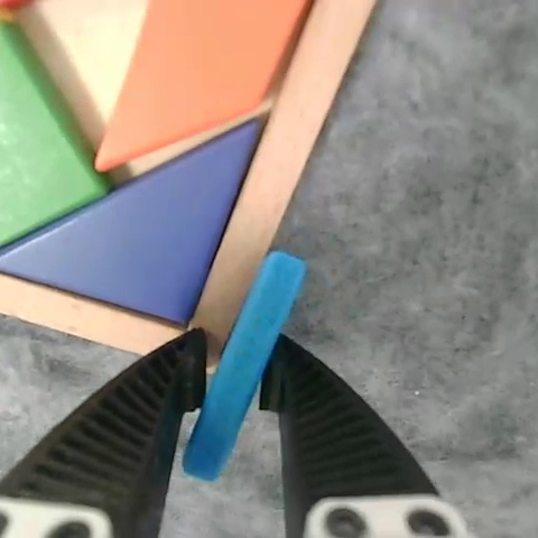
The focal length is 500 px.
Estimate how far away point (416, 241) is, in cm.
11.2
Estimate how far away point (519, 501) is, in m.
0.141
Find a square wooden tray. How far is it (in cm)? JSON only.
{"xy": [74, 34], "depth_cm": 9.7}
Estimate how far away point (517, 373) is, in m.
0.125
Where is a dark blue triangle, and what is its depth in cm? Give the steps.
Position in the image: (137, 251)
Opposite edges: (118, 189), (187, 321)
Apparent size = √((187 − 118)² + (321 − 189)²) = 149 px
Real size ≈ 3.4 cm
Depth = focal length × real size ÷ apparent size = 500 × 3.4 ÷ 149 = 11.4 cm
